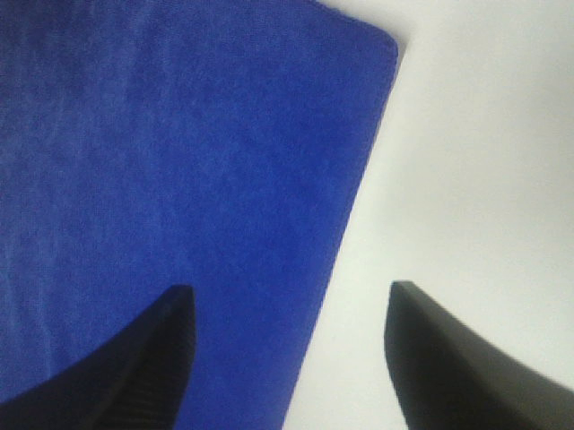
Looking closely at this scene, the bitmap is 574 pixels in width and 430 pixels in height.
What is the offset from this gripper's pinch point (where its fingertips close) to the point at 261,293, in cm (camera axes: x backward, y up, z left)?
(-13.8, -2.3, 1.5)

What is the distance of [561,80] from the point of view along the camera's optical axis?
19.9 centimetres

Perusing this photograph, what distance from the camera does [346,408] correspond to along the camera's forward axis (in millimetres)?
246

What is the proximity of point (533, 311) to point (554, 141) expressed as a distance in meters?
0.079

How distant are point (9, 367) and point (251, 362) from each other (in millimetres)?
195

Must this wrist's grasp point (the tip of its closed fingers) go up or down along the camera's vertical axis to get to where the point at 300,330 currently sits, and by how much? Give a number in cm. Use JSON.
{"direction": "down", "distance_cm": 4.3}

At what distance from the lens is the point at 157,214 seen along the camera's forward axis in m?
0.274

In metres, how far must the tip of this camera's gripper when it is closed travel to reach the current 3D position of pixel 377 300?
0.125

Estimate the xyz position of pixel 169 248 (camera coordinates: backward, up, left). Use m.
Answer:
(-0.274, -0.030, 0.071)

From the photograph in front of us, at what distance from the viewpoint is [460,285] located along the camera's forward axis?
221 millimetres

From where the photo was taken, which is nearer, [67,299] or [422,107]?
[422,107]

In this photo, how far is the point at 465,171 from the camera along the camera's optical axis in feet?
0.704

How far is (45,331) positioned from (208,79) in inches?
8.27

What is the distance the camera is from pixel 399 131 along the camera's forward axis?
22.3 centimetres

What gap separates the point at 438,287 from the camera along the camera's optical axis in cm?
22.4

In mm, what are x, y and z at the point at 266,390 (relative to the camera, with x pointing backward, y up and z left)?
(-265, -112, 12)

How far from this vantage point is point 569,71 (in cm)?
19.7

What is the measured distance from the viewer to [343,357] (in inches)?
9.63

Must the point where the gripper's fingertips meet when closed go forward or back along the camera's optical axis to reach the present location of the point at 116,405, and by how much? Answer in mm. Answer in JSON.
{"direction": "back", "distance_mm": 49}

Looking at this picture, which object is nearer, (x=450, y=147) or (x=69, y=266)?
(x=450, y=147)

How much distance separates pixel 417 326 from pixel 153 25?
0.229 m

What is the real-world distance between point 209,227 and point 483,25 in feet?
0.575

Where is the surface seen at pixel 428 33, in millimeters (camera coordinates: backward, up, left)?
(-214, 79, -67)

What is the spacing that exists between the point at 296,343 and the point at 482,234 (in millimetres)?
117

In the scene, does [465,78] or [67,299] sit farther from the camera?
[67,299]
